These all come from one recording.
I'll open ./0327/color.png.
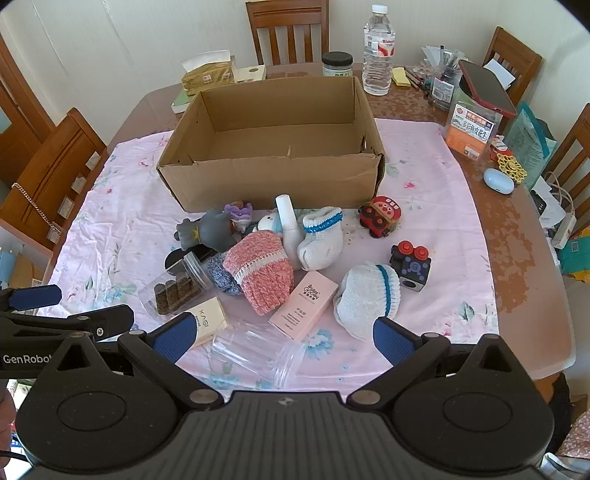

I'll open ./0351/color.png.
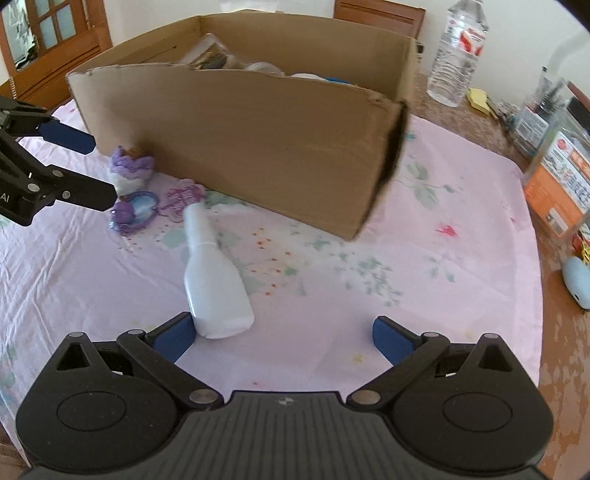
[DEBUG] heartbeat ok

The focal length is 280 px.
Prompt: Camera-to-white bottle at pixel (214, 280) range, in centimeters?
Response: 14.7 centimeters.

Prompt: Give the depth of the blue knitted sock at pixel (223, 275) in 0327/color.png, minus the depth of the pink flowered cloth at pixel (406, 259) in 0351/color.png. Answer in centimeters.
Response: 13.5 centimeters.

